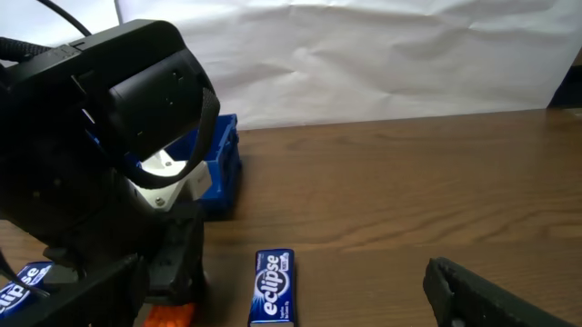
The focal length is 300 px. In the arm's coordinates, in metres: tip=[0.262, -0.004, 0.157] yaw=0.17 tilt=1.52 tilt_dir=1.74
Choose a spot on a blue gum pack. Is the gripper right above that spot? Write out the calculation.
Blue gum pack: pixel (272, 290)
Where the gripper would land: below the image
Gap right in the image ≈ -0.030 m
Gap up in the image ≈ 0.098 m
Image right, in the arm's axes = (cos(yaw), sin(yaw)) = (cos(0.17), sin(0.17)) = (0.986, 0.169)
Image up, in the arm's axes = (-sin(yaw), cos(yaw)) = (-0.169, 0.986)
Move = gap right × image right + gap up × image up = -0.030 × (0.986, 0.169) + 0.098 × (-0.169, 0.986) = (-0.046, 0.092) m
Target = tip + move = (0.262, -0.004) + (-0.046, 0.092) = (0.216, 0.088) m
Distance to move = √((-0.046)² + 0.092²) = 0.103 m
Lined up (within 0.02 m)? 0.103 ≥ 0.02, so no
